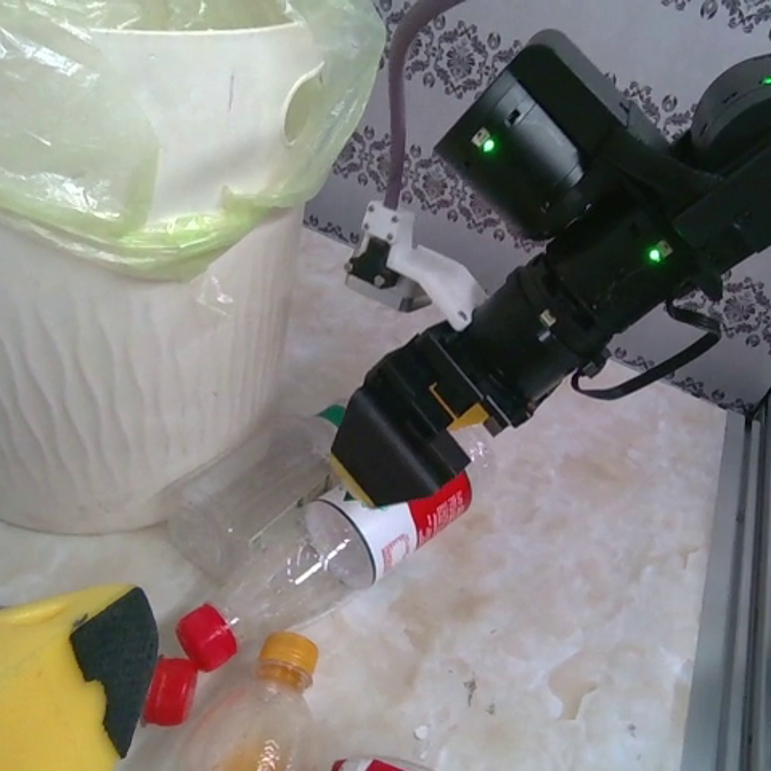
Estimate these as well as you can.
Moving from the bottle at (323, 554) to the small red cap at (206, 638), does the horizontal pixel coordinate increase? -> no
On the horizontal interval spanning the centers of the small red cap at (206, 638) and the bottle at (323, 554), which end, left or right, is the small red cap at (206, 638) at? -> left
